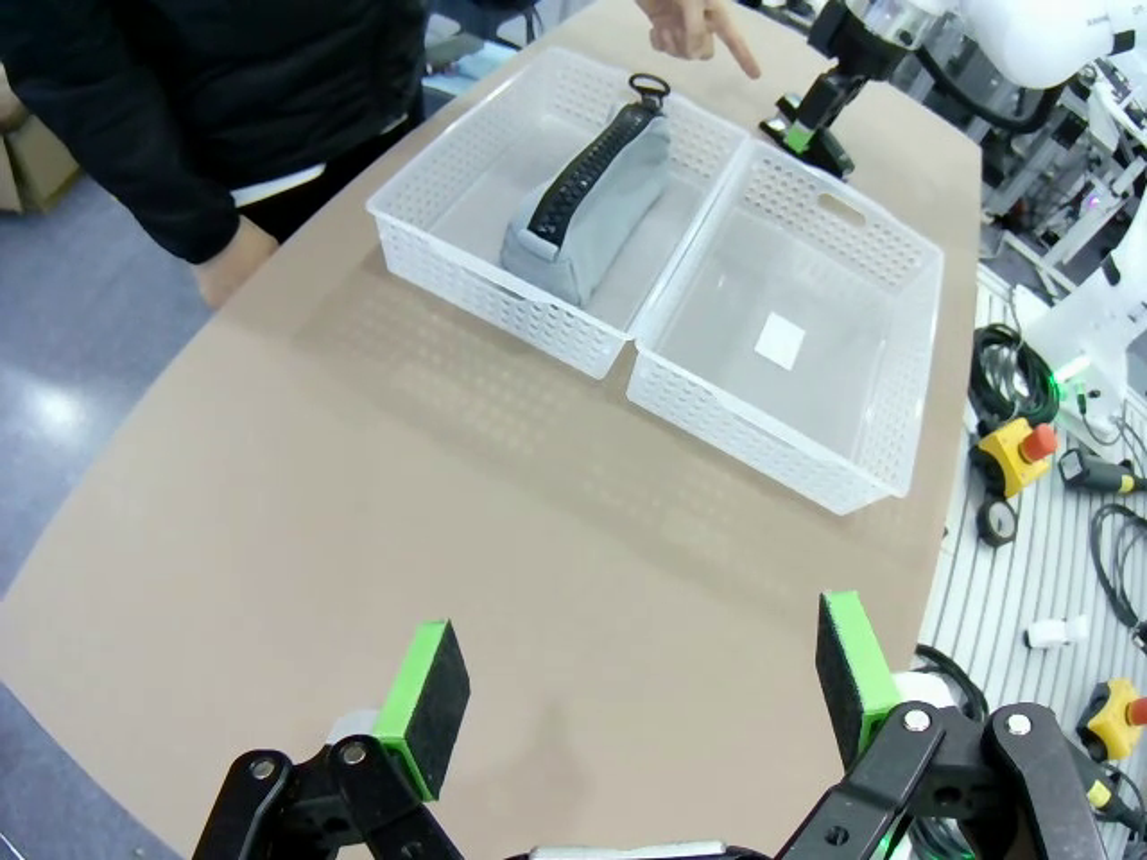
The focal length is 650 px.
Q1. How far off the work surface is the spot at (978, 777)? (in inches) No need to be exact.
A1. 13 inches

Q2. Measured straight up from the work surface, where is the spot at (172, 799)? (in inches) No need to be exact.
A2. 0 inches

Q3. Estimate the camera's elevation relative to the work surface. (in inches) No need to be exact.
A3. 16 inches

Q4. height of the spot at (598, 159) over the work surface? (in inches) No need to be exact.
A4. 4 inches

